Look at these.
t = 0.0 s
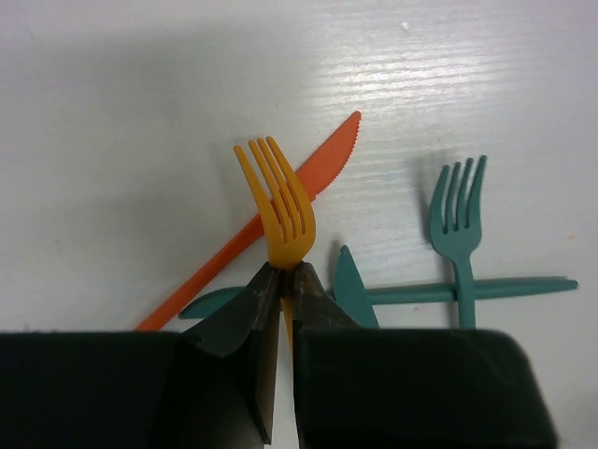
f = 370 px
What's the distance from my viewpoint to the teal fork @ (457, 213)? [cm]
15.4 cm
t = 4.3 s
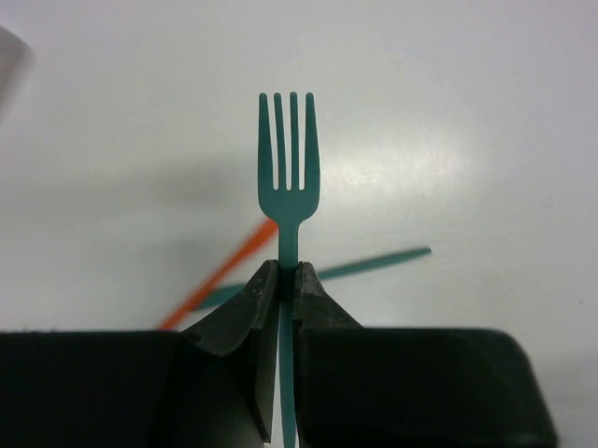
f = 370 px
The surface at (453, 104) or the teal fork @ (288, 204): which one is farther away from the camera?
the surface at (453, 104)
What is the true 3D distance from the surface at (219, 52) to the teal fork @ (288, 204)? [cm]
15.9 cm
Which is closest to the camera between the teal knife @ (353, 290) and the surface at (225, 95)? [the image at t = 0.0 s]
the surface at (225, 95)
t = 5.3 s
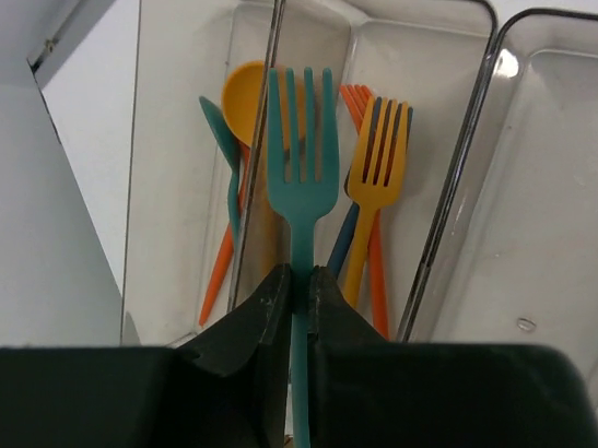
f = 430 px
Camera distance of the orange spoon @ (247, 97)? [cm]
19.8 cm
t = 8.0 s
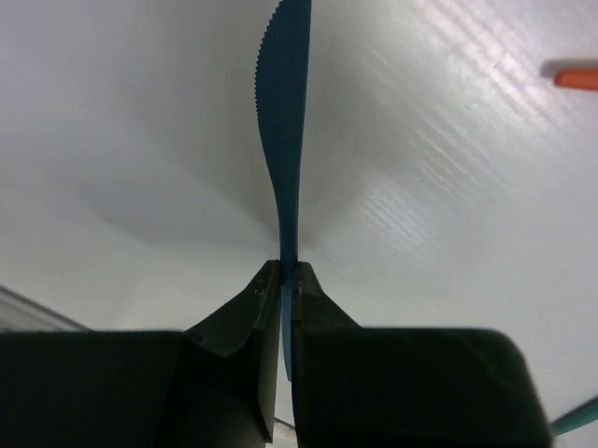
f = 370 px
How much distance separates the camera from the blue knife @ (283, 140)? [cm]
11.6 cm
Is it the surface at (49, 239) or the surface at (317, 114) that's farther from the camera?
the surface at (49, 239)
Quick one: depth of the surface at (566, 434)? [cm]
23.0 cm
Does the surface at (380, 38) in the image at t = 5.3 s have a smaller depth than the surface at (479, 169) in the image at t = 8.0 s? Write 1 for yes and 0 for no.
0
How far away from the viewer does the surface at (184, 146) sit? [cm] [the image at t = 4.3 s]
24.8 cm
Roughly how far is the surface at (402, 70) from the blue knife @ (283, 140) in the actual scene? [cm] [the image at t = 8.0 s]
4.3 cm
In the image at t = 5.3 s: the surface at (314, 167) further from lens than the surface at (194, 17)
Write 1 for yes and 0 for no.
0
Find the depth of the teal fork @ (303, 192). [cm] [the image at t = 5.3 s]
13.6 cm
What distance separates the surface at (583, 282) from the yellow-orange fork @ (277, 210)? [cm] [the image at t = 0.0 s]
15.2 cm
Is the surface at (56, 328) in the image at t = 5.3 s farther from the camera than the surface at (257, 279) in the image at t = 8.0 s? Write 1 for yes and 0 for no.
1
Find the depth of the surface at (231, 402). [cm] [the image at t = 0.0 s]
5.9 cm
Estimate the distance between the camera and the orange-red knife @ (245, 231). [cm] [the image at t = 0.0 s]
15.6 cm
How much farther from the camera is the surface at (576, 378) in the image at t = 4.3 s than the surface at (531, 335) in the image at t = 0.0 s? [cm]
10.5 cm
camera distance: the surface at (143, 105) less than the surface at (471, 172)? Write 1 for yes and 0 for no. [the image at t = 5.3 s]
0
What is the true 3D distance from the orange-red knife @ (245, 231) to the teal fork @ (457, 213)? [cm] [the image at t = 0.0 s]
9.1 cm
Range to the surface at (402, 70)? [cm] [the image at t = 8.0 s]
11.4 cm
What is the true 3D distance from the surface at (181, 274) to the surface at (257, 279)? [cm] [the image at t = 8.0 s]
7.4 cm
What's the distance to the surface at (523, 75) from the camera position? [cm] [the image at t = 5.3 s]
16.6 cm
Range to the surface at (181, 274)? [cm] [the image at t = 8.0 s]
17.9 cm
